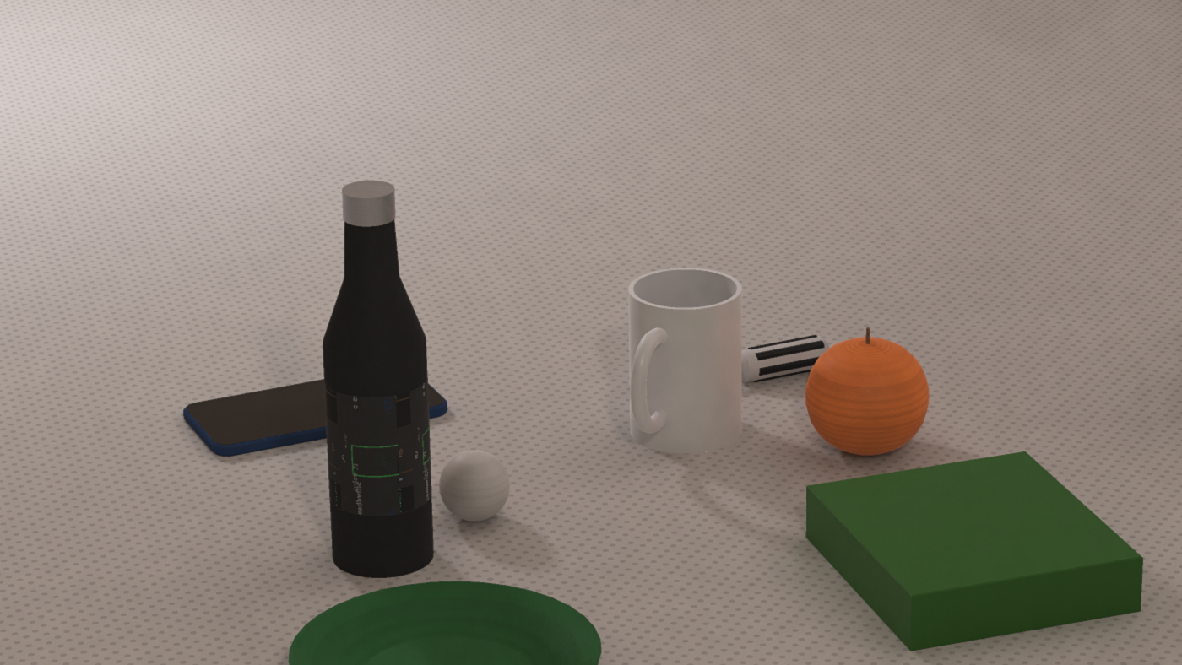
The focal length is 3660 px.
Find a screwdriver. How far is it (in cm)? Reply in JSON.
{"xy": [782, 358], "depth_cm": 239.4}
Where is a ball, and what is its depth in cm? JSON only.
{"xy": [474, 485], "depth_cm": 218.2}
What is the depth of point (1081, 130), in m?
2.853
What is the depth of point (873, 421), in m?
2.250
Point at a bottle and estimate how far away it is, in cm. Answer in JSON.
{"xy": [376, 401], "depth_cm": 209.5}
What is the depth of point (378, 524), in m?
2.124
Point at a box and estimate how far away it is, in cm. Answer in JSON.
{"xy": [973, 550], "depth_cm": 207.9}
